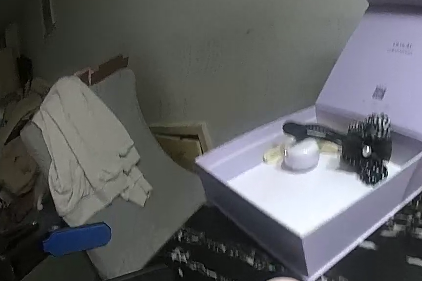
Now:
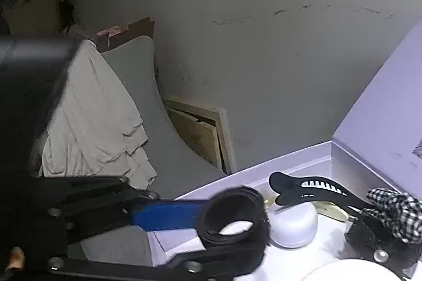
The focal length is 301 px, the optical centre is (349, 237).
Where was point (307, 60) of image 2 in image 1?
[277, 66]
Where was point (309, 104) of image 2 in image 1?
[283, 100]
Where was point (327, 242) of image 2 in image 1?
[327, 165]
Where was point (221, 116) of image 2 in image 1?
[203, 129]
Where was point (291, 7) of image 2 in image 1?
[259, 26]
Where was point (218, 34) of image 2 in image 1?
[194, 58]
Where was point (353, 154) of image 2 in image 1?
[333, 109]
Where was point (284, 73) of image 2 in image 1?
[259, 80]
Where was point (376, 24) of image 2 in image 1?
[328, 29]
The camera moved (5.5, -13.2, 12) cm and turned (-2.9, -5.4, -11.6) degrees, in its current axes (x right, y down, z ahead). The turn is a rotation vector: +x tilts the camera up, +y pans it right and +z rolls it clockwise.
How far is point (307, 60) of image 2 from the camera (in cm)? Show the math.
In image 1: (277, 66)
Lens distortion: too large to triangulate
Depth ~ 50.2 cm
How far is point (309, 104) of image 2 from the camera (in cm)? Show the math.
In image 1: (283, 100)
Lens distortion: too large to triangulate
Depth ~ 56.9 cm
